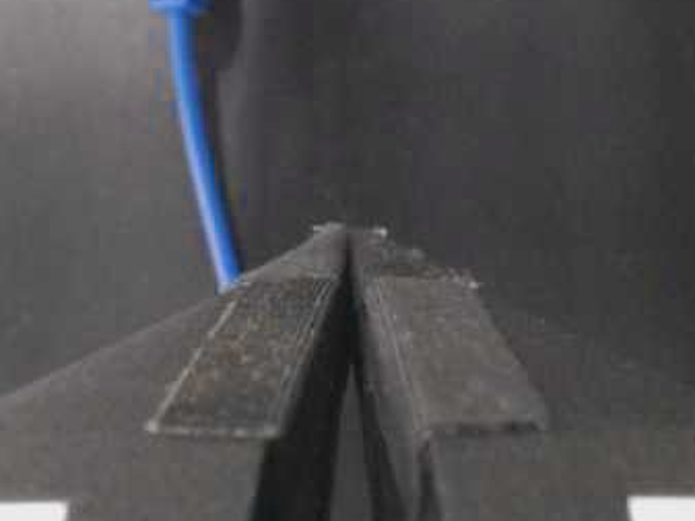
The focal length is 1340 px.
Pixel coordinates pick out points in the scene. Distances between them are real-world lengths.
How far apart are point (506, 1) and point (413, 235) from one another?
0.050m

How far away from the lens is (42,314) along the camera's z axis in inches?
10.43

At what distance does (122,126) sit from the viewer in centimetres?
26.6

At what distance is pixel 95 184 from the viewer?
0.266 meters

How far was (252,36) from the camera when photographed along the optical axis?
0.266 metres

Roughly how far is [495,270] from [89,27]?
9.5cm

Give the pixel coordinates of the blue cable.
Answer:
[205, 147]

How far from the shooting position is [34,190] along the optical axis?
0.266 metres

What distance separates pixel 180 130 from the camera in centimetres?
26.6

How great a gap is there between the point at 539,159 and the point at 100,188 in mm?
87

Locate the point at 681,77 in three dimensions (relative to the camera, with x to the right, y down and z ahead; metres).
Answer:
(0.065, -0.036, 0.261)

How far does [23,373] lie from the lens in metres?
0.264

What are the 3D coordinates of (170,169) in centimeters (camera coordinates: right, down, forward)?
(-3.5, -1.8, 26.5)

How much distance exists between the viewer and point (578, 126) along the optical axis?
0.858ft

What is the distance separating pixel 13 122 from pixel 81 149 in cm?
1.5
